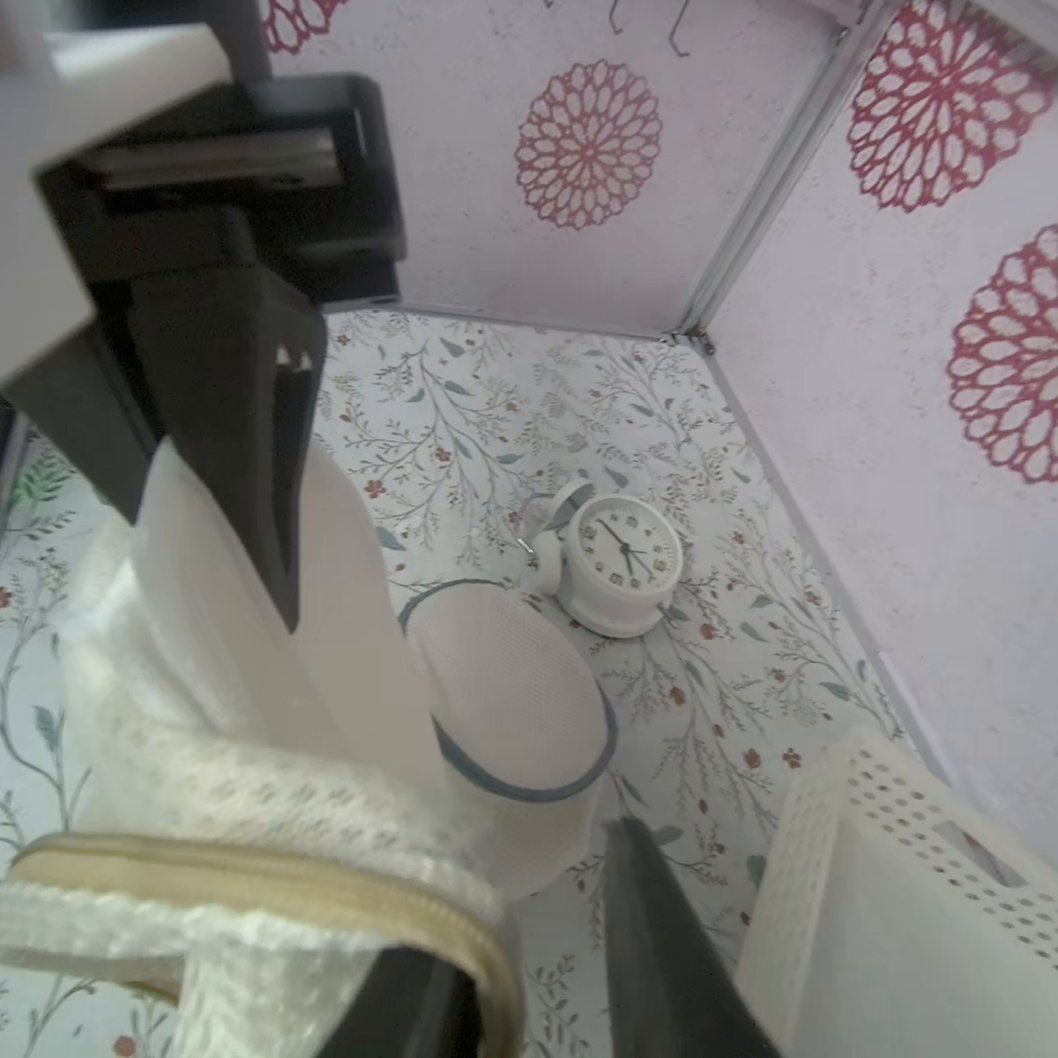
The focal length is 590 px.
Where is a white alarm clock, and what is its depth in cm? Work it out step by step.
Position in the image: (613, 560)
Edges: (566, 611), (641, 501)
Span in the image = sqrt((641 - 566)^2 + (611 - 501)^2) = 133 px
Actual span ≈ 11.8 cm
Distance from the camera = focal length * actual span / span in the image = 590 * 11.8 / 133 = 52.3 cm
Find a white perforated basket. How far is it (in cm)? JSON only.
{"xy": [924, 945], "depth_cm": 43.7}
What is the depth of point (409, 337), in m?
0.648
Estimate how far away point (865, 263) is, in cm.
64.4
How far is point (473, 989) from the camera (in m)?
0.068
